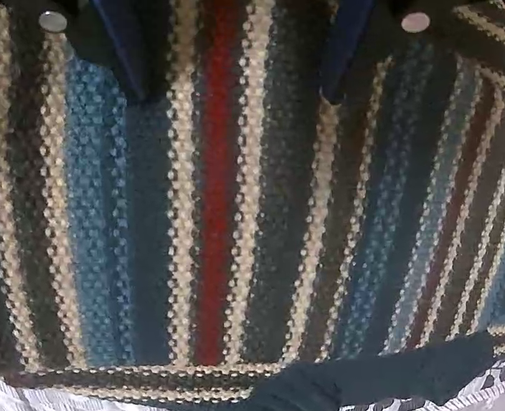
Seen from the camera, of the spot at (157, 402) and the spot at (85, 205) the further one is the spot at (157, 402).
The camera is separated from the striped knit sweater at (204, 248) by 13.3 centimetres.
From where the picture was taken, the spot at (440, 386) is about 22.4 centimetres away.
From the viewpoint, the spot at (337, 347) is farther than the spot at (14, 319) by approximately 5.0 centimetres.
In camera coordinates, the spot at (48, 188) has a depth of 11.0 centimetres.
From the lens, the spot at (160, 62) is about 11.1 centimetres away.
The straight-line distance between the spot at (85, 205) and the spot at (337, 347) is 12.4 centimetres.
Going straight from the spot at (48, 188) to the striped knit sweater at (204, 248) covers 5.8 centimetres.
